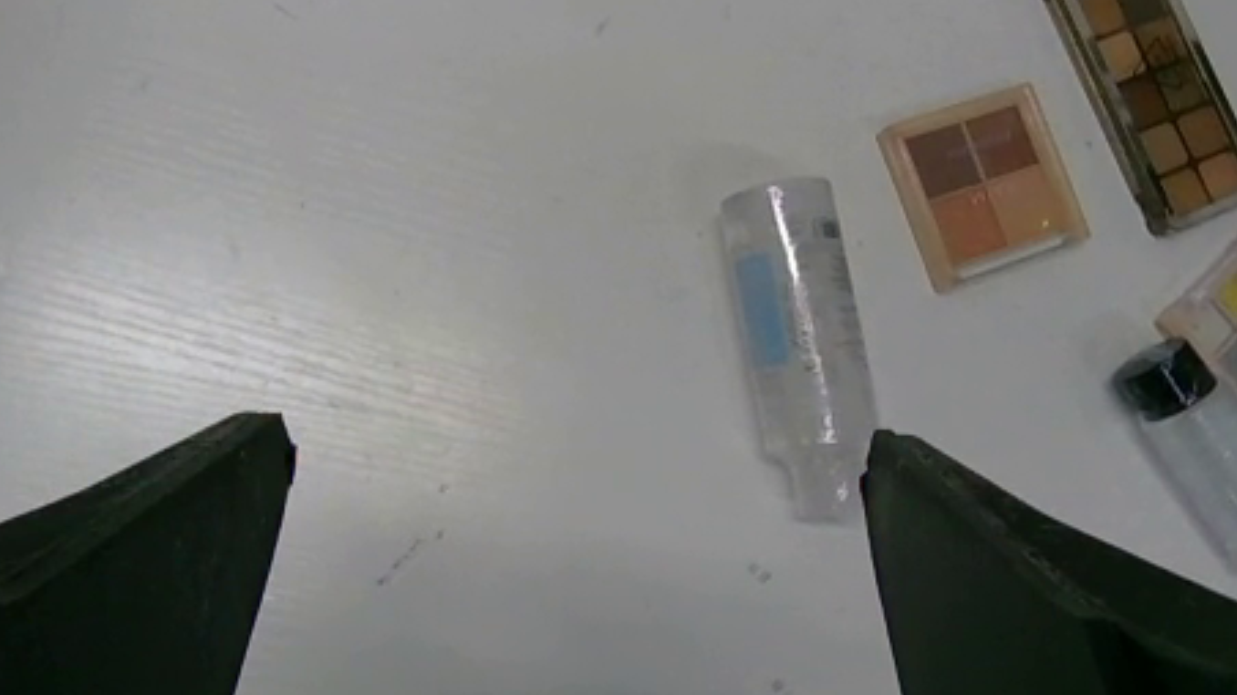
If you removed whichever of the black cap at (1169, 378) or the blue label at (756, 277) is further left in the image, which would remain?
the black cap
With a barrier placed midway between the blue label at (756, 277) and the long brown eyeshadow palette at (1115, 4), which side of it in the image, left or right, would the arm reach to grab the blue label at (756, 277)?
left
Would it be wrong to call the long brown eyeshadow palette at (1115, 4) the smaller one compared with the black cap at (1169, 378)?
yes
